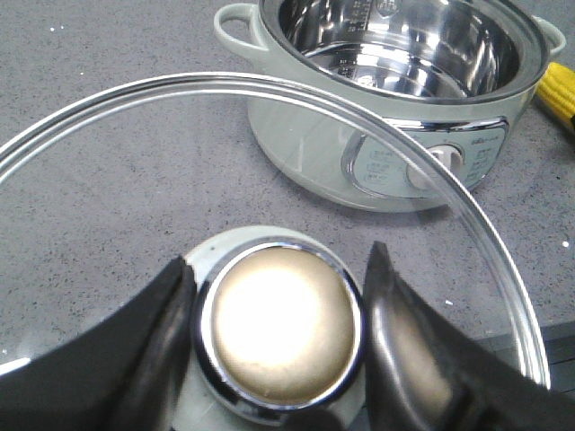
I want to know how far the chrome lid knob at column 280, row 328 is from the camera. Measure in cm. 10.1
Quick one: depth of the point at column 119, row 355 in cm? 7.3
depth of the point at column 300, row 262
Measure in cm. 10.9
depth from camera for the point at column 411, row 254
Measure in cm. 37.4
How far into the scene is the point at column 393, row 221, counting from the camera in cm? 39.6
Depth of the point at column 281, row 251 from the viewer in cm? 11.0
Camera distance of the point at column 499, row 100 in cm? 30.8
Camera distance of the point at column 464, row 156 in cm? 32.6
